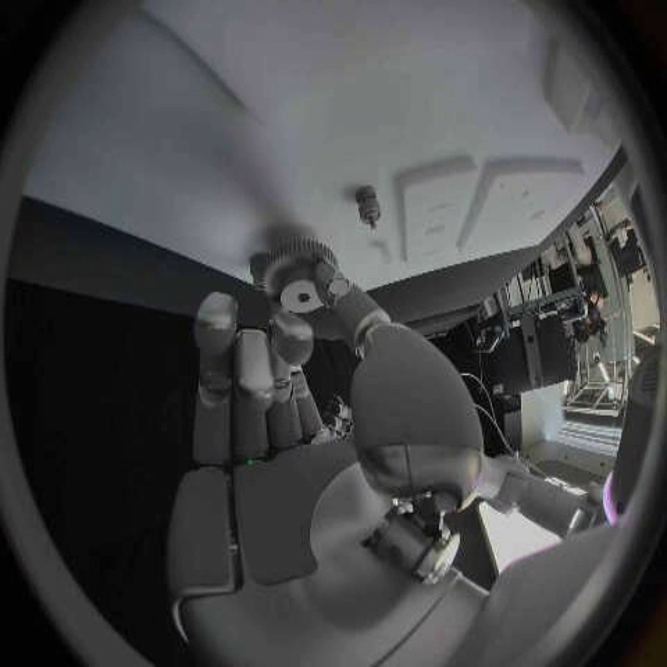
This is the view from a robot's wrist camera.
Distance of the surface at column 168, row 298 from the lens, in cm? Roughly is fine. About 18 cm
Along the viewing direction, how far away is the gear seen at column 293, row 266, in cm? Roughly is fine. About 12 cm
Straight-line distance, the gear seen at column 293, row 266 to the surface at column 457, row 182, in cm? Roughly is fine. About 12 cm
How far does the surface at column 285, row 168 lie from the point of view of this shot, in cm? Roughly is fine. About 8 cm
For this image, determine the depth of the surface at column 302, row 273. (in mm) About 124 mm
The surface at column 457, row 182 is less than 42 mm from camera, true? No
